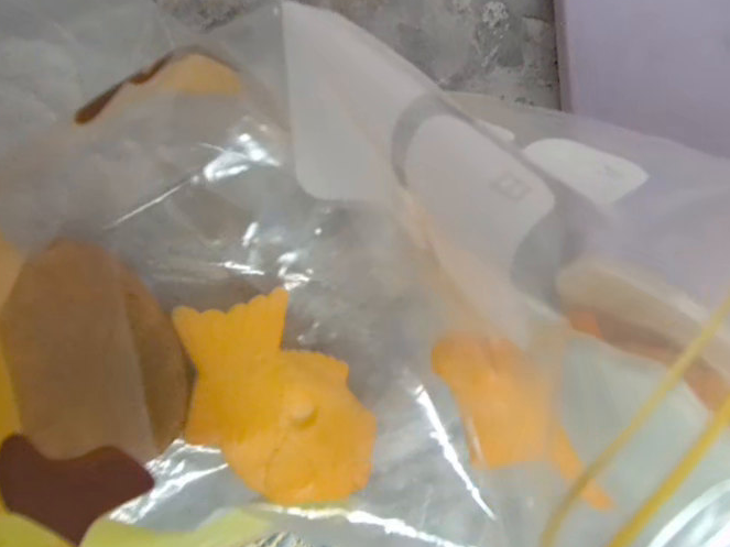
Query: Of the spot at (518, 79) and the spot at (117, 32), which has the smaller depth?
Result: spot at (117, 32)
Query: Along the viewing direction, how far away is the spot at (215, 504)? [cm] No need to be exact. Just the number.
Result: 18
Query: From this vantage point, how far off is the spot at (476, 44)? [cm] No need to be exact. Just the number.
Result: 22
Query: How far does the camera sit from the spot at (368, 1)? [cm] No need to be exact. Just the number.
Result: 21
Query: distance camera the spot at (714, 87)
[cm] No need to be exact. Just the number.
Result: 25
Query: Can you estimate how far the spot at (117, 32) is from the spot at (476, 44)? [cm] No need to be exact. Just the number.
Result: 10
